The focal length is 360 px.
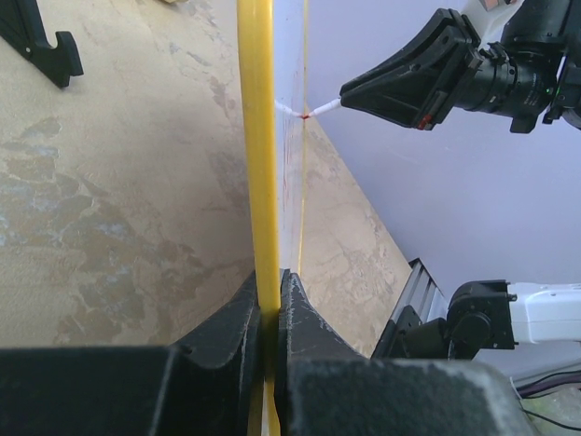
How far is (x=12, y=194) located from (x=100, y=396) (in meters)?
0.247

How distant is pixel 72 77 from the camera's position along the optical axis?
306 millimetres

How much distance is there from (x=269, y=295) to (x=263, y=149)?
0.141ft

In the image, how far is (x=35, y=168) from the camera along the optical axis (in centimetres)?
24.2

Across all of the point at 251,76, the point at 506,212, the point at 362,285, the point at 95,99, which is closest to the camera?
the point at 251,76

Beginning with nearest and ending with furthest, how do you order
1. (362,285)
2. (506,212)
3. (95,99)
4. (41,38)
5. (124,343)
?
1. (124,343)
2. (41,38)
3. (95,99)
4. (362,285)
5. (506,212)

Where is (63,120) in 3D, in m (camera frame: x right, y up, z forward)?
(-0.173, 0.074, 0.278)

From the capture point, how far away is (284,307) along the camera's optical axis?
11.2 cm

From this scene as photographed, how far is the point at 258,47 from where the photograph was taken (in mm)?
69

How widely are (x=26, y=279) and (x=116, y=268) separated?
0.053m

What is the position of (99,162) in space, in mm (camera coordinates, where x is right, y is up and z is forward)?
(-148, 43, 283)

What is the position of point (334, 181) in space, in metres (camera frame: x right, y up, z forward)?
(0.076, 0.064, 0.634)

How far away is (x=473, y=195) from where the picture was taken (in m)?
0.678

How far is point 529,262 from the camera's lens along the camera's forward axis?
66.2 centimetres

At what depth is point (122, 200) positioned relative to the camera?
28.1 centimetres

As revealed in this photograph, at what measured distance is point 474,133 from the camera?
0.655 metres

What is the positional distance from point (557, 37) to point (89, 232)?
0.439 m

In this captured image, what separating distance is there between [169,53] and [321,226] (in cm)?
29.3

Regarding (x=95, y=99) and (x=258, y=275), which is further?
(x=95, y=99)

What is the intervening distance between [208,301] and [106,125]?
0.172m

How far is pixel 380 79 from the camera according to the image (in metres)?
0.369

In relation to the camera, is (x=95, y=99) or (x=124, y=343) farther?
(x=95, y=99)

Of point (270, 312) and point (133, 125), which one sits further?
point (133, 125)
